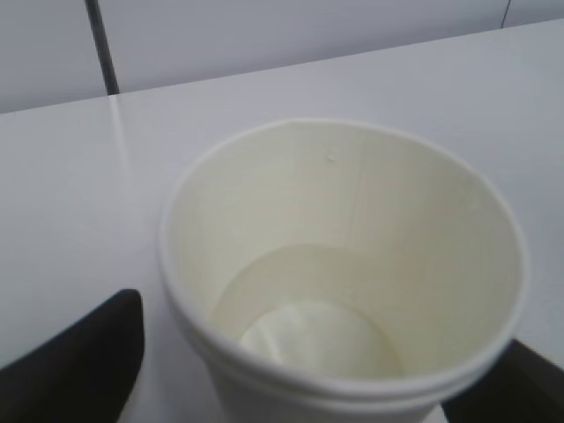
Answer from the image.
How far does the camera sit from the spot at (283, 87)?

It's 0.317m away.

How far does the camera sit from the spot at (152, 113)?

It's 0.283m away.

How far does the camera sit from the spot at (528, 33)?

It's 0.421m away.

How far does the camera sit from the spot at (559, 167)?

It's 0.246m away.

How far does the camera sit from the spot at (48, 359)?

It's 0.082m away.

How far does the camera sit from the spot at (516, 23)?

It's 0.454m away.

